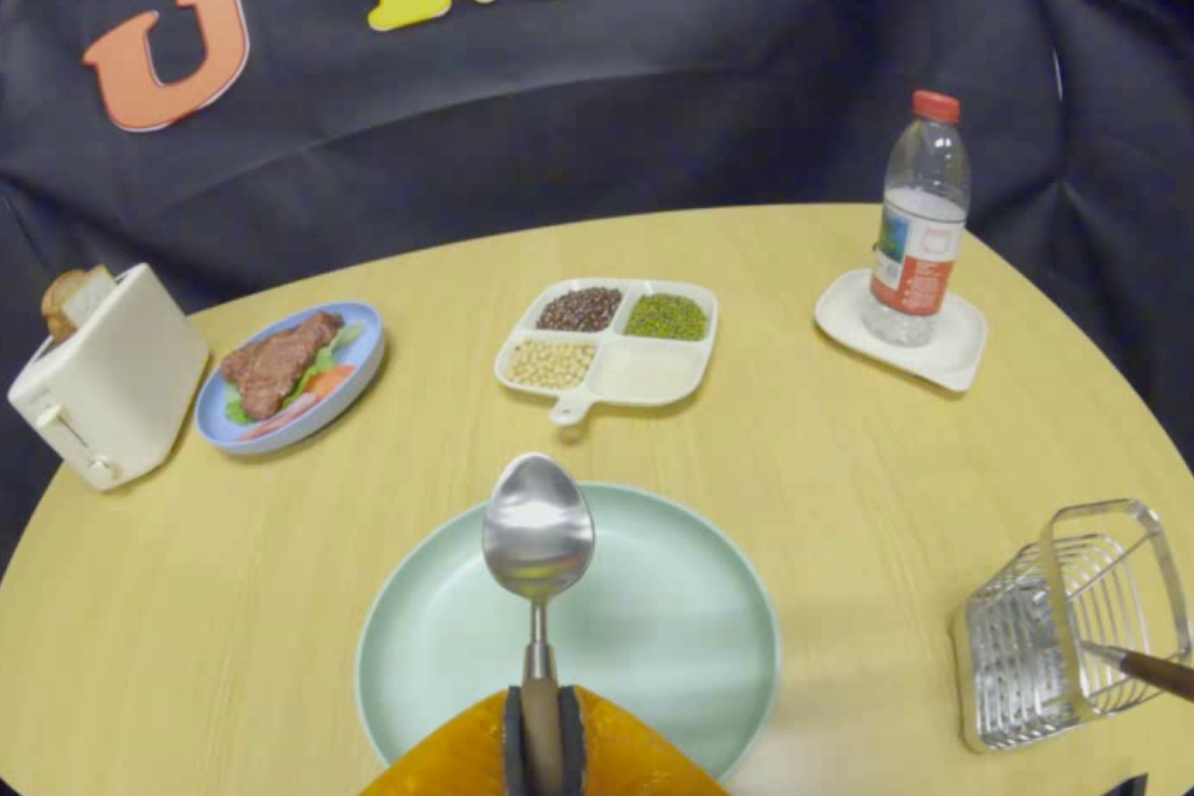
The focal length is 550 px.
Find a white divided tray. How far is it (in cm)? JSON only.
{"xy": [643, 371], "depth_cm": 37.6}
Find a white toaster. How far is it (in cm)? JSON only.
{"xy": [105, 388], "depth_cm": 34.7}
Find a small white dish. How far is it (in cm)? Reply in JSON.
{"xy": [947, 359], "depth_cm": 33.5}
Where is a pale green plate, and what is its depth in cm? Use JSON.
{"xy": [665, 641], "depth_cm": 24.0}
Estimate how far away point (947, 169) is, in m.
0.239
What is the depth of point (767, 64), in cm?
51.8
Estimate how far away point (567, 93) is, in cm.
56.9
